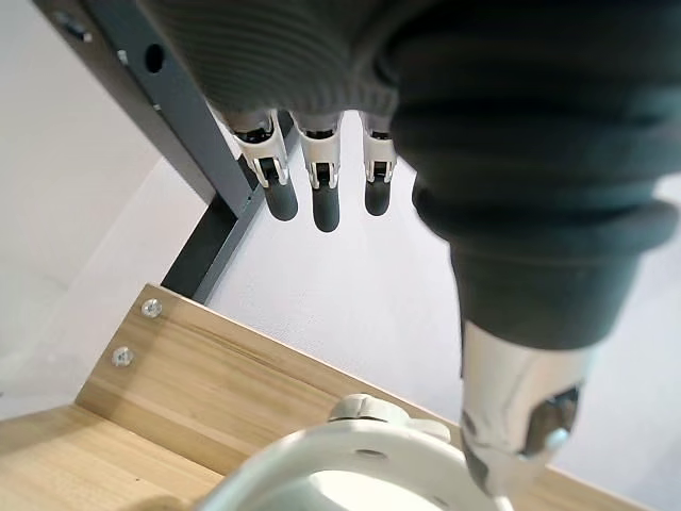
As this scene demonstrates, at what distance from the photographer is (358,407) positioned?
0.14 m

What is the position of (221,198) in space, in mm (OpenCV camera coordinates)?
(-68, -34, 170)

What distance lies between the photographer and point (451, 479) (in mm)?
107

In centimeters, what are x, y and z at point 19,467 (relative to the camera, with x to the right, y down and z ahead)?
(-10.6, 6.6, 10.0)

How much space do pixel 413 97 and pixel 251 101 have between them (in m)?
0.03

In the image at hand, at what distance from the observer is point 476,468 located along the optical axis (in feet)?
0.23

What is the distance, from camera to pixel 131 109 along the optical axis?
0.10m

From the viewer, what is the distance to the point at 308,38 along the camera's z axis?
4.5 cm

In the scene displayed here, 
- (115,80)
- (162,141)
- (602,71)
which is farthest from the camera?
(162,141)

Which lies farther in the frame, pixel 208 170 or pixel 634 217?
pixel 208 170

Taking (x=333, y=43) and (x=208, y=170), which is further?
(x=208, y=170)

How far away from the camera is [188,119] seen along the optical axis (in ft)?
0.37

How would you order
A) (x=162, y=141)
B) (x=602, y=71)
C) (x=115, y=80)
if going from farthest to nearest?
(x=162, y=141), (x=115, y=80), (x=602, y=71)

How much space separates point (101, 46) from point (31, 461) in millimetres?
131

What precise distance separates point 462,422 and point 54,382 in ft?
0.68

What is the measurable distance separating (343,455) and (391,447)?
0.74 inches

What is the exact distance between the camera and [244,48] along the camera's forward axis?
0.05m

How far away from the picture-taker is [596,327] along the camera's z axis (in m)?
0.04

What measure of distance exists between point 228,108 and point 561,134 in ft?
0.19

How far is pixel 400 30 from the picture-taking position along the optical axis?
0.04 m

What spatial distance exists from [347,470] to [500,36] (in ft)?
0.46

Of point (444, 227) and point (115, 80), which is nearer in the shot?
point (444, 227)

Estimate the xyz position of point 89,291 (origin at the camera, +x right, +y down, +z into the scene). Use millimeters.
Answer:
(-155, 17, 191)
